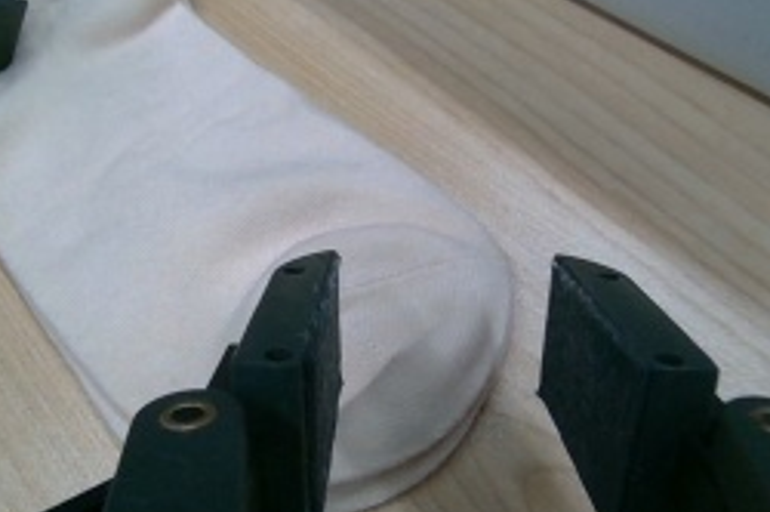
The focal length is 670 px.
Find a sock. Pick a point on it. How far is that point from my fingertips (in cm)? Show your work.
Where the fingertips would meet: at (443, 325), depth ≈ 11.2 cm
Sock: at (149, 171), depth ≈ 15.4 cm
Ahead = object depth − fingertip depth = 15.4 − 11.2 = 4.2 cm
Right of the fingertips ≈ -6.4 cm
Down from the fingertips ≈ -3.3 cm
Straight-line distance = √(ahead² + right² + down²) = √(4.2² + (-6.4)² + (-3.3)²) = 8.3 cm
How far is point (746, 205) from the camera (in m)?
0.136
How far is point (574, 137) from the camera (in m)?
0.150
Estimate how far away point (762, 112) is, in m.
0.145
